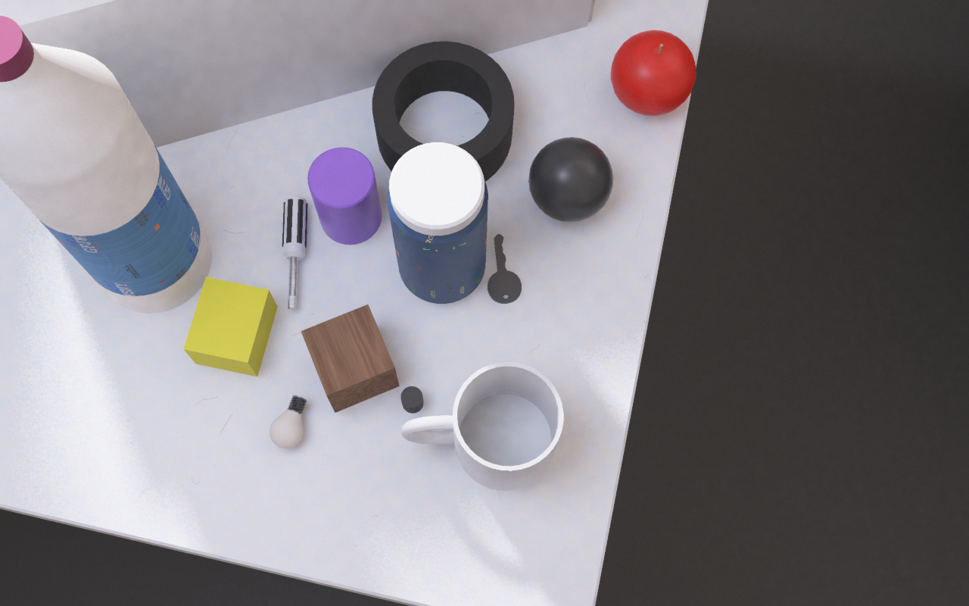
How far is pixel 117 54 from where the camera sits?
77.0 centimetres

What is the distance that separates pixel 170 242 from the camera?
770 mm

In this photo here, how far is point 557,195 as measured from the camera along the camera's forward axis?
2.721ft

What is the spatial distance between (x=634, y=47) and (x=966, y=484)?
3.126 ft

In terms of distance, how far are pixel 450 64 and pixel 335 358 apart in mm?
256

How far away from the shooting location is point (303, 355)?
841mm

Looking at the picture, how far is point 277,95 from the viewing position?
0.882m

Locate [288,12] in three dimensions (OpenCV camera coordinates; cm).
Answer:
(-13.9, -20.6, 78.8)

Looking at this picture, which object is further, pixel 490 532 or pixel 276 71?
pixel 276 71

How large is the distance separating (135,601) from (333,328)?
0.829 meters

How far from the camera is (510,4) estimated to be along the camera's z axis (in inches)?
34.22

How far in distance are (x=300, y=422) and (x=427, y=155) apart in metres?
0.221

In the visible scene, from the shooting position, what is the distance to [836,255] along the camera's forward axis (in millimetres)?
1620

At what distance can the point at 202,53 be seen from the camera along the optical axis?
800mm

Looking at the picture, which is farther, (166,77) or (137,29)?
(166,77)

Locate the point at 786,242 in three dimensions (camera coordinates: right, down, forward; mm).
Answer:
(442, -89, 1626)

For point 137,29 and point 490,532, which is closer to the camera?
point 137,29
